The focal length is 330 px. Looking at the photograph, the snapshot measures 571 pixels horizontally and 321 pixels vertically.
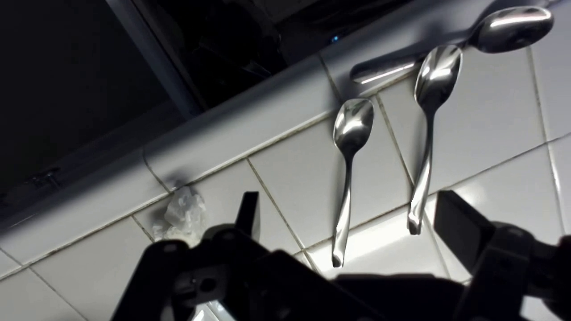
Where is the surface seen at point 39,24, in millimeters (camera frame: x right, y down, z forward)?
(-716, -399, 942)

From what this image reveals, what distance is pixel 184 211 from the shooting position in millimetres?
252

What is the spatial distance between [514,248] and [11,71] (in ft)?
4.274

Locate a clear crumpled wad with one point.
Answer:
[184, 214]

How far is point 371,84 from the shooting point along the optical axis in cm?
24.1

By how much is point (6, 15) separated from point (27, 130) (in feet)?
1.122

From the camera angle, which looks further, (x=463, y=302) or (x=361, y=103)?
(x=361, y=103)

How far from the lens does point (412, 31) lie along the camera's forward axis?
226mm

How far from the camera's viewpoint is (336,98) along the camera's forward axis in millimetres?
243

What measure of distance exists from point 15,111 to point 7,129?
7.2 centimetres

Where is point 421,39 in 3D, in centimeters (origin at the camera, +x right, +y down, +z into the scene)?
(9.3, -8.6, 22.8)

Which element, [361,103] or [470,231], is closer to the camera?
[470,231]

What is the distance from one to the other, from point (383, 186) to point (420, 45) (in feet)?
0.373

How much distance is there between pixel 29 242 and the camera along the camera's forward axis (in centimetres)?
28.5

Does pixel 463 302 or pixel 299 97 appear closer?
pixel 463 302

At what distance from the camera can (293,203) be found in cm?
28.0

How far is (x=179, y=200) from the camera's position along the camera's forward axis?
25.2cm

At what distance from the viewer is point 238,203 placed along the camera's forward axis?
0.277m
